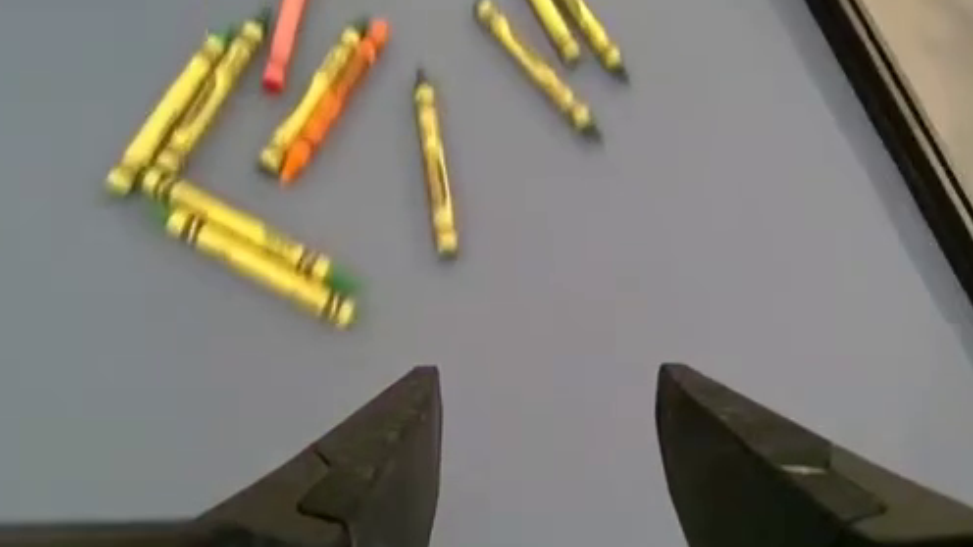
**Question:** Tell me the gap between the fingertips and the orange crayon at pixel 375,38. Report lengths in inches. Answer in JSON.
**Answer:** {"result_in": 9.3}

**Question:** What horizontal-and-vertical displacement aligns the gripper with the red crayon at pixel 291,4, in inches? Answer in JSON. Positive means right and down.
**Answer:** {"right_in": -3.9, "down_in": -3.1}

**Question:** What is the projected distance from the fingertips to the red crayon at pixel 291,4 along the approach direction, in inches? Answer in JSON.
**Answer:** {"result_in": 8.5}

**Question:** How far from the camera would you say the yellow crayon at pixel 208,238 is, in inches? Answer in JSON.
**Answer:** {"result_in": 9.6}

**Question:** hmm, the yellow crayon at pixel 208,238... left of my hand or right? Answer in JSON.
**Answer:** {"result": "left"}

